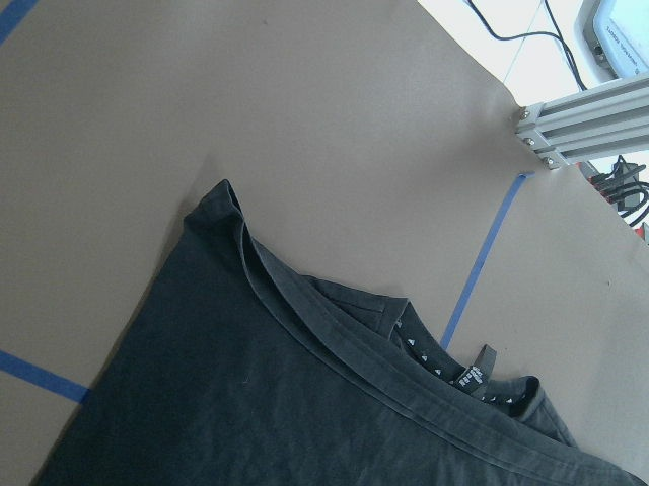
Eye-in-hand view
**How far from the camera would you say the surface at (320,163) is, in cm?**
Approx. 36.8 centimeters.

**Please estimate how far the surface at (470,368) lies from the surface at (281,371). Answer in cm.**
Approx. 18.6 centimeters.

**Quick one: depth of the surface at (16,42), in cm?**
Approx. 27.8 centimeters.

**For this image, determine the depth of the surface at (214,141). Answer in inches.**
Approx. 13.0 inches.

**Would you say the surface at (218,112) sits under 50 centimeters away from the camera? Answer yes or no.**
Yes.

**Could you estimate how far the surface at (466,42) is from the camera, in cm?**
Approx. 58.3 centimeters.

